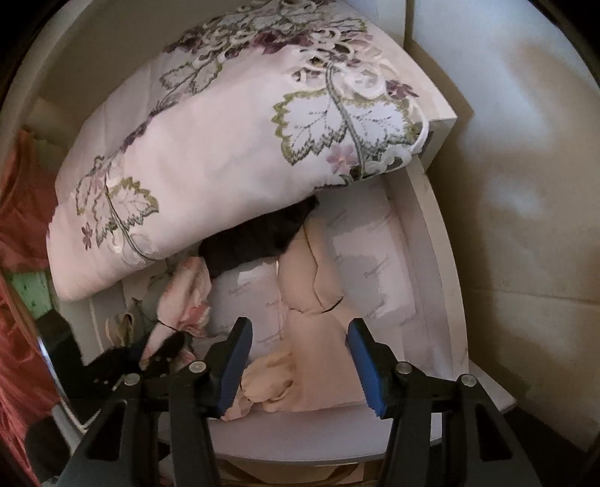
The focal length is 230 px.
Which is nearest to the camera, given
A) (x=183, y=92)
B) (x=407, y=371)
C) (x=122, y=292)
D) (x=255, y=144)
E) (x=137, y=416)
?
(x=137, y=416)

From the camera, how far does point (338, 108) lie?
0.12 metres

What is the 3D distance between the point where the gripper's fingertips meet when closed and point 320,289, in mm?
60

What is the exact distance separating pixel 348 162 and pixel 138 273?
1.114ft

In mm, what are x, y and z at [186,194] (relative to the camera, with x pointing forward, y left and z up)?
(143, 80, 47)

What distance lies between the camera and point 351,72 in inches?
4.73

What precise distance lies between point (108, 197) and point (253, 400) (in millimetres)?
248

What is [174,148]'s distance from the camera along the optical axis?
137 millimetres

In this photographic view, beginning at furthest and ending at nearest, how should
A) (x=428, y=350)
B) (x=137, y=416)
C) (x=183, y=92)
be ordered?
(x=428, y=350) > (x=183, y=92) > (x=137, y=416)

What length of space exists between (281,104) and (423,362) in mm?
293

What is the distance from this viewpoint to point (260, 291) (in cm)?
27.3

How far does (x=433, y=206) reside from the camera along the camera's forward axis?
165 millimetres

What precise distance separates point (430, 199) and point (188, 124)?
201 mm

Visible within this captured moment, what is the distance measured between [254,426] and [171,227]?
222mm

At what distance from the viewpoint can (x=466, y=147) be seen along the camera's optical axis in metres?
0.17

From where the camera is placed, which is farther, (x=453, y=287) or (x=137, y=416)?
(x=453, y=287)

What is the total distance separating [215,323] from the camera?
11.12 inches

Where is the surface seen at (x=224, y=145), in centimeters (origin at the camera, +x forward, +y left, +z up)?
(13.2, 4.9, 7.6)

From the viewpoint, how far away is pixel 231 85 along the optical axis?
132 millimetres

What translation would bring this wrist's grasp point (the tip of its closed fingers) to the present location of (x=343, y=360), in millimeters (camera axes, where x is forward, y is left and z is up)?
(50, -36, -47)

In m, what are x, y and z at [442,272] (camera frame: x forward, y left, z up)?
(0.162, -0.117, -0.008)

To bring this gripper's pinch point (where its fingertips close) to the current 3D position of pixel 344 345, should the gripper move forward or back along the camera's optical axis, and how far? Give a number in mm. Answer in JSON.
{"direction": "forward", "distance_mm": 51}

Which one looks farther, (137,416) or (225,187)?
(225,187)

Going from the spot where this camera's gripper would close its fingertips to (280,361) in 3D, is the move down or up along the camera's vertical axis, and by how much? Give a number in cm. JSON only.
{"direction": "down", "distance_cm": 6.7}

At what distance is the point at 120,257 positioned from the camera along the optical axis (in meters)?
0.17

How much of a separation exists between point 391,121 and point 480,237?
17.7 centimetres

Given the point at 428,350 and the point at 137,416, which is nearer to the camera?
the point at 137,416
